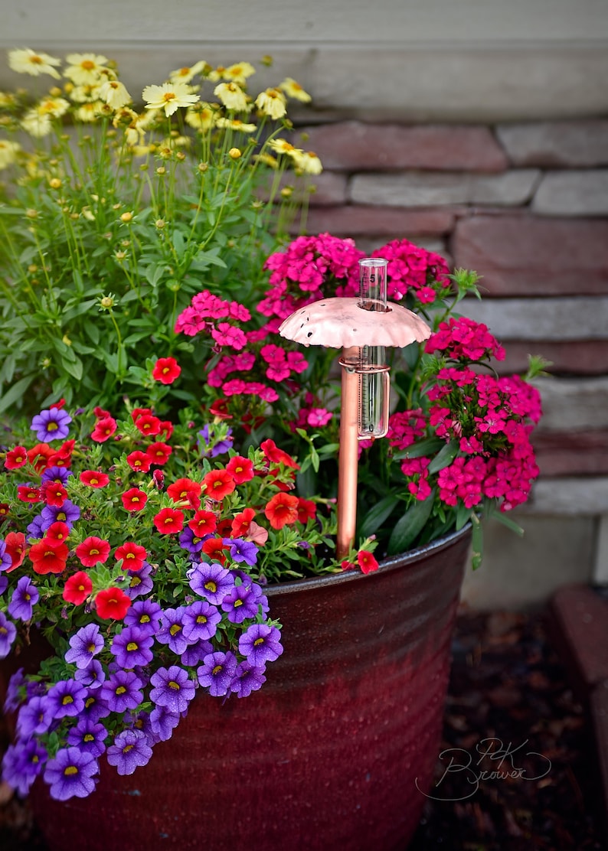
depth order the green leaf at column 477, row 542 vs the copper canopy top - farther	The green leaf
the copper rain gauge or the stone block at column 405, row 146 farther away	The stone block
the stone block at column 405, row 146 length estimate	9.9in
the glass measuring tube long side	5.9in
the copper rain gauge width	4.7in
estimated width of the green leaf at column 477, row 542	0.4in
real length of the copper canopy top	4.6in
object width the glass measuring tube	0.8in
